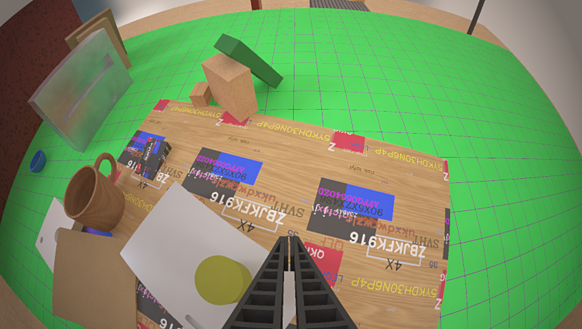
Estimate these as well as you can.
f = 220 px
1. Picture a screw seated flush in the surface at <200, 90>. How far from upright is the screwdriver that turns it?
1°
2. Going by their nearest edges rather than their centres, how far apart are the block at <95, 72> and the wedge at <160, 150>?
7.7 inches
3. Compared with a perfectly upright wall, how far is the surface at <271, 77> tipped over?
0°
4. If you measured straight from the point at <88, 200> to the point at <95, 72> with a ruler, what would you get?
11.4 inches
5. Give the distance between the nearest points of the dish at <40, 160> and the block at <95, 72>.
5.1 inches
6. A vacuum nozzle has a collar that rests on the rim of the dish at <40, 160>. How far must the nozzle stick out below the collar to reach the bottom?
1.0 inches
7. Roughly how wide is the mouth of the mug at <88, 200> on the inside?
3.0 inches
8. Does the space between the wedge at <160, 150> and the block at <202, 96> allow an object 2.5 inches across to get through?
yes
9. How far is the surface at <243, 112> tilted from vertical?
0°
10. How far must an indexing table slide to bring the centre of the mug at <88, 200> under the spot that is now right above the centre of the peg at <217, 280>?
9.8 inches
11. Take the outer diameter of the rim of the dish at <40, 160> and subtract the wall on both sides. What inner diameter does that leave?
2.3 inches
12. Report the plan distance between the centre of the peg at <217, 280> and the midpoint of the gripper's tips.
2.4 inches
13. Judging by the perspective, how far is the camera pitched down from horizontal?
59°
